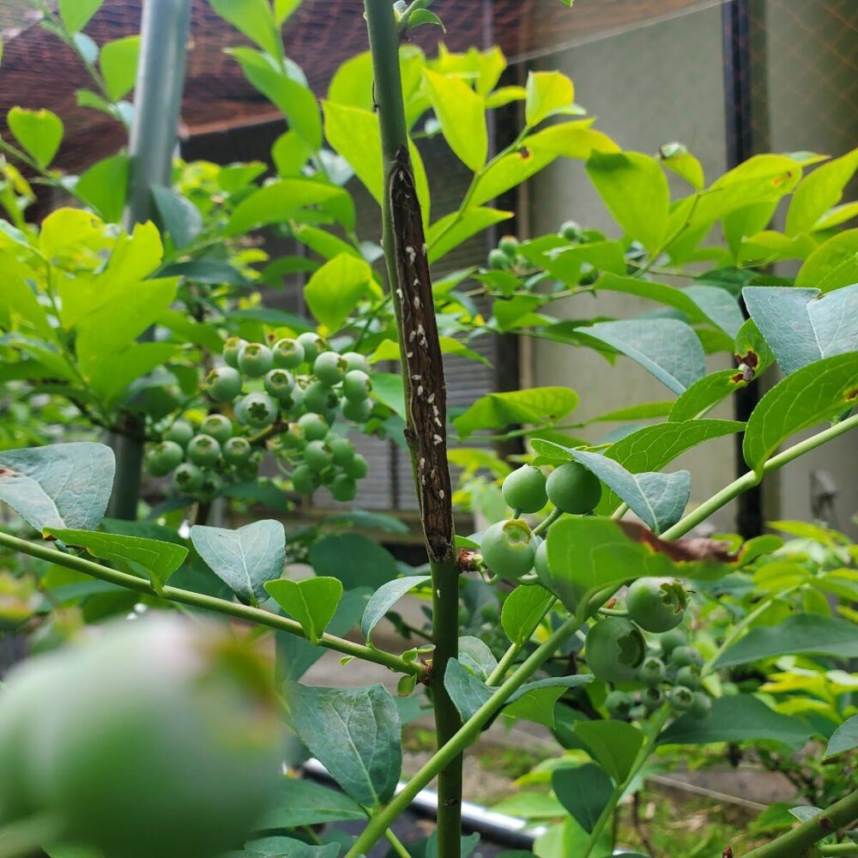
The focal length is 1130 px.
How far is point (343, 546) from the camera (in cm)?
36.5
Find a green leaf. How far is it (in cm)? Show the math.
Pixel: (736, 725)
Endpoints: (659, 735), (806, 725)
Apparent size = √((806 − 659)² + (735 − 725)²) = 147 px
Actual size ≈ 4.4 cm
Depth = focal length × actual size / apparent size = 1130 × 4.4 / 147 = 33.8 cm
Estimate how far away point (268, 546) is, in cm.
22.9
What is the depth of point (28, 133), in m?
0.448
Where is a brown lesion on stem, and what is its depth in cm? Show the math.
Pixel: (420, 363)
Endpoints: (400, 150), (441, 562)
Apparent size = √((441 − 400)² + (562 − 150)²) = 414 px
Actual size ≈ 7.4 cm
Depth = focal length × actual size / apparent size = 1130 × 7.4 / 414 = 20.2 cm
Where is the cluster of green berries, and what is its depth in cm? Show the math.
Pixel: (281, 405)
Endpoints: (148, 463), (371, 384)
Apparent size = √((371 − 148)² + (463 − 384)²) = 237 px
Actual size ≈ 7.6 cm
Depth = focal length × actual size / apparent size = 1130 × 7.6 / 237 = 36.2 cm
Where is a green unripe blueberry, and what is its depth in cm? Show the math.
Pixel: (615, 649)
Endpoints: (610, 617), (619, 681)
Apparent size = √((619 − 610)² + (681 − 617)²) = 65 px
Actual size ≈ 1.2 cm
Depth = focal length × actual size / apparent size = 1130 × 1.2 / 65 = 20.9 cm
